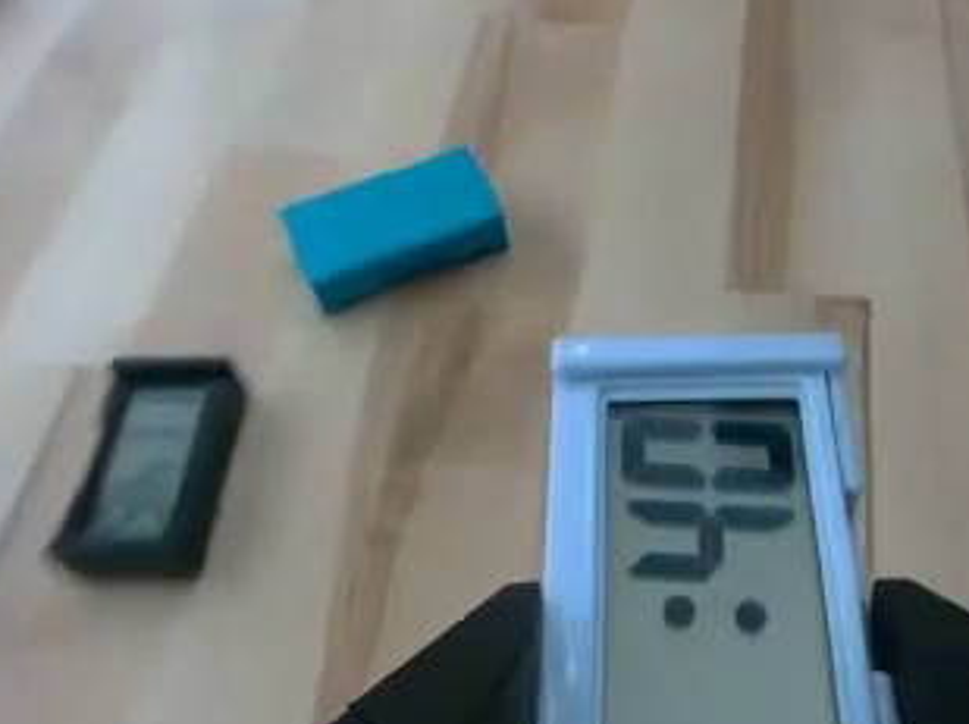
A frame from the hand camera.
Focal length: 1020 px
Length of the teal block @ (396, 224)?
0.063 m
closer to camera: the grey display @ (707, 622) or the teal block @ (396, 224)?
the grey display
